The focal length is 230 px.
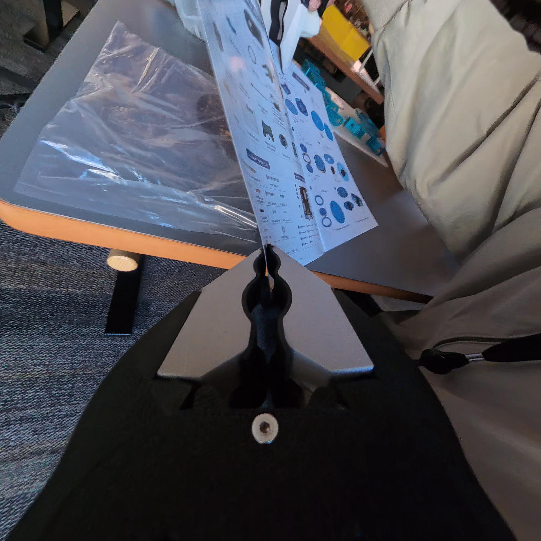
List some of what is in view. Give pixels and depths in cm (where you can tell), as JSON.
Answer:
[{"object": "table", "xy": [389, 252], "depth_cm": 43.1}, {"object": "clear plastic bag", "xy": [132, 137]}, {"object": "open booklet", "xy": [328, 181], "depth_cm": 41.9}, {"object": "yellow box", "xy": [342, 32], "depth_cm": 136.2}]

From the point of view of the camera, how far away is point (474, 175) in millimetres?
322

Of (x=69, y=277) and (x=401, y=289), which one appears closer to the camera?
(x=401, y=289)

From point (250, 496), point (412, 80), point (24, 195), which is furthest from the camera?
point (412, 80)

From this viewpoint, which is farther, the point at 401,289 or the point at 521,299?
the point at 401,289

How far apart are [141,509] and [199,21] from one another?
55.3 centimetres

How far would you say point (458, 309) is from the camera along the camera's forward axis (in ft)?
0.966

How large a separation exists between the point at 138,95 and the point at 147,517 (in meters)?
0.343

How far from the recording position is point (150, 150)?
8.87 inches

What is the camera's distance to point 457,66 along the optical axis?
0.955ft

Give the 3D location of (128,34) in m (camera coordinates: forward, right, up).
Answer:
(0.294, -0.183, 0.305)

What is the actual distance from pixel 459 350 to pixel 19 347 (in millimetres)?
1009

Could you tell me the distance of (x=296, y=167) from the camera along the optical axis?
251 mm

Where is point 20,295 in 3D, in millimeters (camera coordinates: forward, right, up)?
(688, -757, -75)

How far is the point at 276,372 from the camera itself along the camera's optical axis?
307mm

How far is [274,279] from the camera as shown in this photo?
0.388ft

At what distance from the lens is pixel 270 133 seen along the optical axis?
8.11 inches

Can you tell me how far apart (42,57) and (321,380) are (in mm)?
1887
